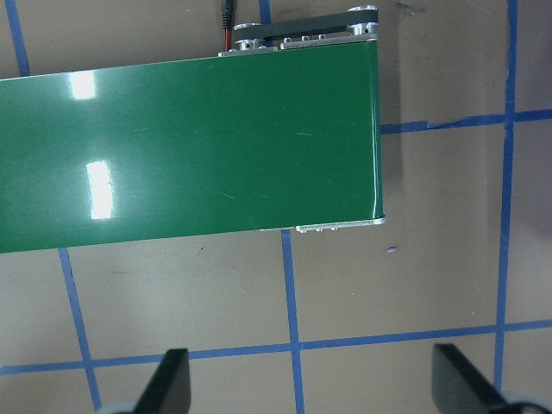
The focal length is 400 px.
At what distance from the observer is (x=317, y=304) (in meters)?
0.448

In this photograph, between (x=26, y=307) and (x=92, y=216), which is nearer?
(x=92, y=216)

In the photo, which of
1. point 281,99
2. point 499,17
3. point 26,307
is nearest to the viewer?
point 281,99

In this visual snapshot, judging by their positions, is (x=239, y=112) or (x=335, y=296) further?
(x=335, y=296)

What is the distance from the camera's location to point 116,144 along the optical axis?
1.121 feet

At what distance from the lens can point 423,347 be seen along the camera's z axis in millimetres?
461

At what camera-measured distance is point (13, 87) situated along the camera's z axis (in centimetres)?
33.1

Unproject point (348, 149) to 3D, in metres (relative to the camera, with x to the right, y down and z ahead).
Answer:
(0.057, -0.047, 0.342)

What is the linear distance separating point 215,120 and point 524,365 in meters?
0.452

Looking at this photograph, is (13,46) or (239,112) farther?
(13,46)

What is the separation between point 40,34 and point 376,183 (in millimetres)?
348

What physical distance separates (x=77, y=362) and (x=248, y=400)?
0.206 metres

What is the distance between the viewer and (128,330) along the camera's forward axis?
0.454 m

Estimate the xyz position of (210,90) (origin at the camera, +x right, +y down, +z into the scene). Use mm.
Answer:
(-59, -95, 332)

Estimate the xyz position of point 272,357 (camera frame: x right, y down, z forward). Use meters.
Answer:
(-0.010, 0.178, 0.463)

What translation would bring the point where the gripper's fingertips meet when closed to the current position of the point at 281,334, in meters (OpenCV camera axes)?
(-0.010, 0.089, 0.297)

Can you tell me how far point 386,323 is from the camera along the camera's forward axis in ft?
1.490

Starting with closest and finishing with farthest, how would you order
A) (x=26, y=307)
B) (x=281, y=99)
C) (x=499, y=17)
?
(x=281, y=99), (x=499, y=17), (x=26, y=307)

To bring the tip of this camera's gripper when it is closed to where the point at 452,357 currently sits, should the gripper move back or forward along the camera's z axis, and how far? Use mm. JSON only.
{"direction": "back", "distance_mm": 28}

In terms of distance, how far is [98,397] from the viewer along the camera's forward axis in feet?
1.554

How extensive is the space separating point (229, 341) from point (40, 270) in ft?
0.732

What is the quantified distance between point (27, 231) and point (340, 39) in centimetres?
31.8

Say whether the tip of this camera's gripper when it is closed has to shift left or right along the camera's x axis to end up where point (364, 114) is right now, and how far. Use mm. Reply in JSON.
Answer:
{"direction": "right", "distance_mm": 59}

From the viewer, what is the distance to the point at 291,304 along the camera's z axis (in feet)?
1.469

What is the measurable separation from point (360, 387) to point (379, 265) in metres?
0.156

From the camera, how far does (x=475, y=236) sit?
432 millimetres

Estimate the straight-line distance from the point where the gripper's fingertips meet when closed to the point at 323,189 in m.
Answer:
0.204
